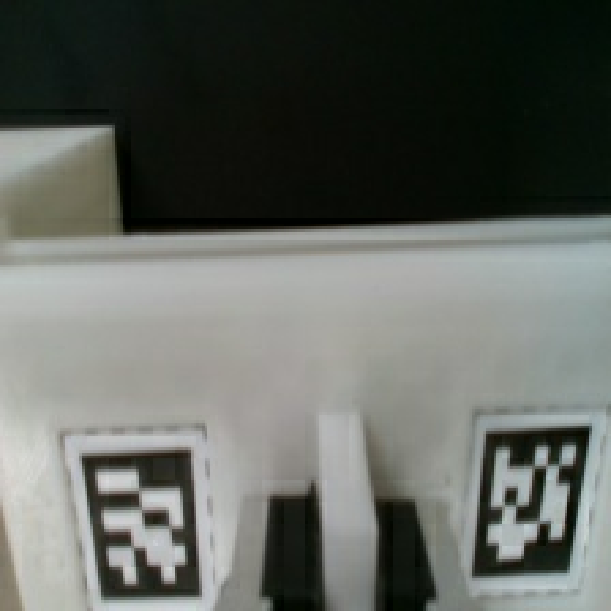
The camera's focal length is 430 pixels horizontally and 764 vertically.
Question: Quick one: the surface at [388, 293] or the surface at [426, 83], which is farther out from the camera?
Answer: surface at [426, 83]

Question: What's the straight distance from the surface at [426, 83] over to the surface at [429, 405], in centimeters? Round it.
Answer: 6

Question: distance from camera to the surface at [249, 167], in centimeters? Round it.
Answer: 12

